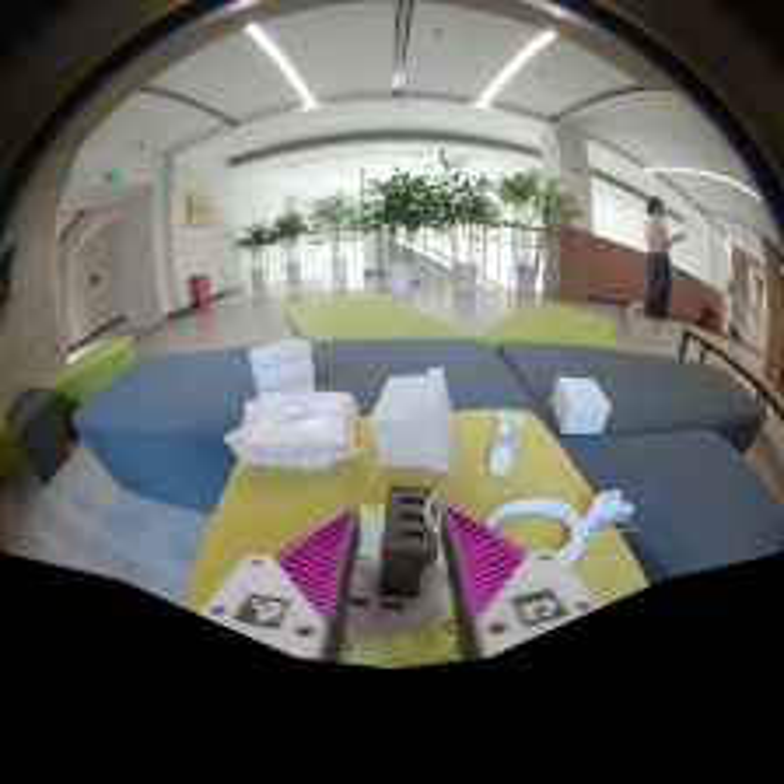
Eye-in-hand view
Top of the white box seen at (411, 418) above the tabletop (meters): 0.077
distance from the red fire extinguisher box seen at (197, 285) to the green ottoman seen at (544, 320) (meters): 5.009
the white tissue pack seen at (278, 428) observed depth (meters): 0.333
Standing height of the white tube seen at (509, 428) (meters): 0.022
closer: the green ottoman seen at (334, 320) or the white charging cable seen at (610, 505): white charging cable
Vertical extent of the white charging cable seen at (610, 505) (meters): 0.019
